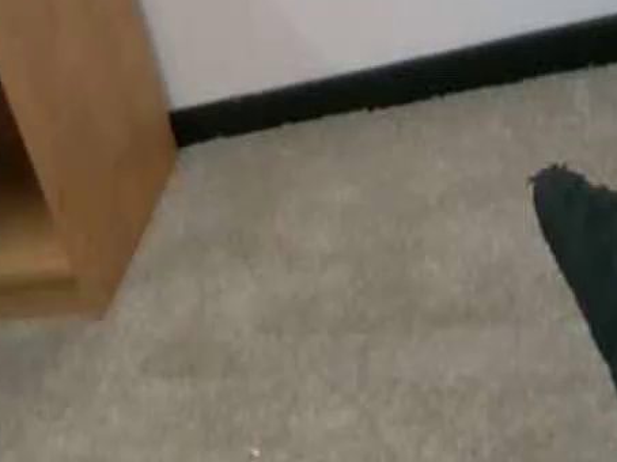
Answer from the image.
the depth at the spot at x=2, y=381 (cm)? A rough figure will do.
Close to 80 cm.
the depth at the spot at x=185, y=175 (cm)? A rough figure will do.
Close to 102 cm.
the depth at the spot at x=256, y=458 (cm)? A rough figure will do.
Close to 63 cm.
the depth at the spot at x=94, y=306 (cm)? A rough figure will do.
Close to 83 cm.
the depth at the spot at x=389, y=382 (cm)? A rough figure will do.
Close to 66 cm.
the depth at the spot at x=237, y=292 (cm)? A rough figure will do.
Close to 80 cm.
